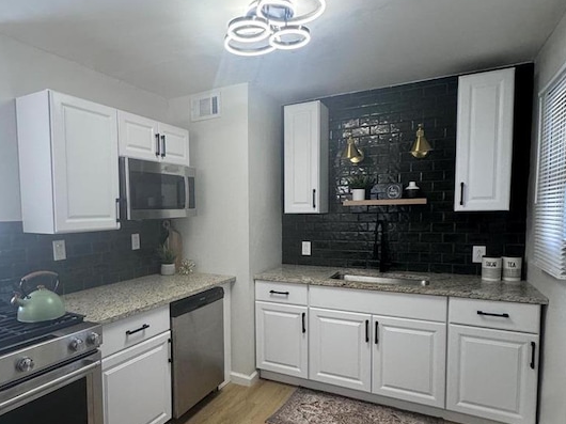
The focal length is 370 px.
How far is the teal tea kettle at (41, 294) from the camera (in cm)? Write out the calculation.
Endpoints: (10, 302), (64, 302)
True span: about 24.8 cm
Span in the image = 64 - 10 = 54 px
Depth = focal length * true span / span in the image = 370 * 24.8 / 54 = 169.9 cm
